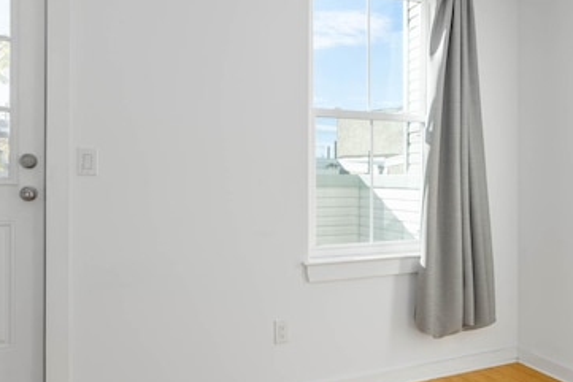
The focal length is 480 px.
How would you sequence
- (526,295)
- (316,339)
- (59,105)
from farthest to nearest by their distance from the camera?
1. (526,295)
2. (316,339)
3. (59,105)

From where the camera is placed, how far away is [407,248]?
2.71 m

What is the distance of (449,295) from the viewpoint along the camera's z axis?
254 centimetres

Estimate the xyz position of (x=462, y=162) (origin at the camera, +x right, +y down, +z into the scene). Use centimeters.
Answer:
(97, -16, 256)

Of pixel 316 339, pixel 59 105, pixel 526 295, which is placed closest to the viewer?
pixel 59 105

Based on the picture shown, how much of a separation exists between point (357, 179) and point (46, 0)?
1.65 meters

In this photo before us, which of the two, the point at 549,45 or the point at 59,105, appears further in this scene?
the point at 549,45

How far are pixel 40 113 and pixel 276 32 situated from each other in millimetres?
1090

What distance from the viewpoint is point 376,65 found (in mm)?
2673

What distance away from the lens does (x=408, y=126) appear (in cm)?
276

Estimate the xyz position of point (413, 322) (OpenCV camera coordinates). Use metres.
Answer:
(0.71, 0.73, 2.65)

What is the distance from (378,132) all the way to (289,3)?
838 millimetres

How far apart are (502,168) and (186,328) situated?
2049 millimetres

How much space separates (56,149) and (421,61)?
195 centimetres

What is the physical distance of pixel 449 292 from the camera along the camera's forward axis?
2546 mm

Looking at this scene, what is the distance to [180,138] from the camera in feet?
7.15

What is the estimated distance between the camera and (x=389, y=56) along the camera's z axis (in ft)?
8.92

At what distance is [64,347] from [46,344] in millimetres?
65

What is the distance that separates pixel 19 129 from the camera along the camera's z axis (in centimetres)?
204

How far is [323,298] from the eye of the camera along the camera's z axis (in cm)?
245

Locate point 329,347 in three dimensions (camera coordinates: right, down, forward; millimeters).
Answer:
(226, 800, 2463)

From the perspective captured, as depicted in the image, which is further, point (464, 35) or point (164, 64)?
point (464, 35)

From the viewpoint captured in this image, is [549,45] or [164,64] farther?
[549,45]
